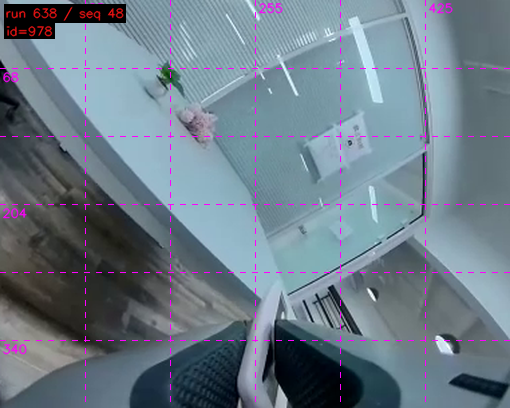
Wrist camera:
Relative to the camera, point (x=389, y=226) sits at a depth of 2.1 m.
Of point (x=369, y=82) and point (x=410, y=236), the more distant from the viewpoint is point (x=410, y=236).
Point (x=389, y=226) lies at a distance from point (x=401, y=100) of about 1.4 m.
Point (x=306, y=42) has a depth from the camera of 1.1 m.
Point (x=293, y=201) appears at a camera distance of 1.6 m.
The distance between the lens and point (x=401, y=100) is 1.3 m.
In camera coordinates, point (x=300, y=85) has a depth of 1.2 m.
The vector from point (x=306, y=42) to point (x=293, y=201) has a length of 1.1 m.
